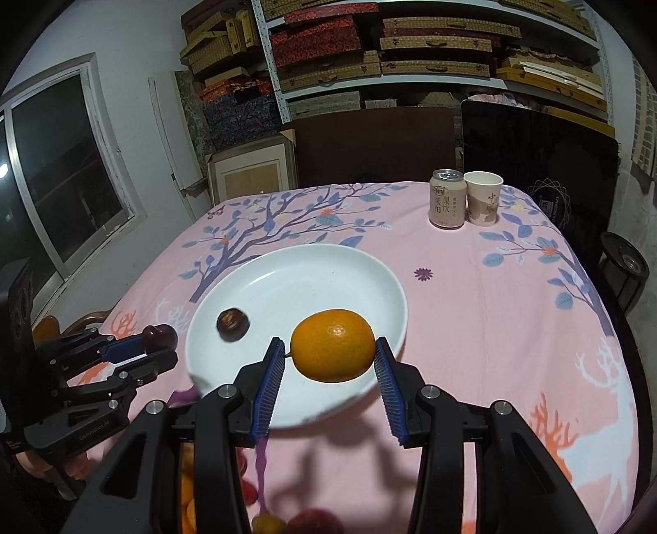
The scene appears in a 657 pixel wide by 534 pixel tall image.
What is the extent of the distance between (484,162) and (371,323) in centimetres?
110.1

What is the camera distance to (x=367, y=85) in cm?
97.1

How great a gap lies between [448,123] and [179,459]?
134.5 centimetres

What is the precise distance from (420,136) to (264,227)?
0.971 meters

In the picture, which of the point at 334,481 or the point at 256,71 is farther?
the point at 256,71

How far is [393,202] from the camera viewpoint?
489 mm

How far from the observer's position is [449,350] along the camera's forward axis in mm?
235

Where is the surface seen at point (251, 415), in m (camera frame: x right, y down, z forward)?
(-0.025, 0.042, 0.068)

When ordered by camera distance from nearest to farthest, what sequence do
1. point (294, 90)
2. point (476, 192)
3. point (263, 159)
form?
point (476, 192), point (294, 90), point (263, 159)

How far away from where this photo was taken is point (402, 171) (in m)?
1.164

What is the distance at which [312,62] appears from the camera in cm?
90.5

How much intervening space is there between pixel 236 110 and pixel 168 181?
616 millimetres

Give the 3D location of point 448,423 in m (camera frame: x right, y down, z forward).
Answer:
(0.036, 0.043, 0.062)

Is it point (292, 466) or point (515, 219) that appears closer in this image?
point (292, 466)

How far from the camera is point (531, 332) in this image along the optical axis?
8.30 inches

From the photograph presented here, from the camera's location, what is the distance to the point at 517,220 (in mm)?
366

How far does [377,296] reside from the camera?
0.961 feet
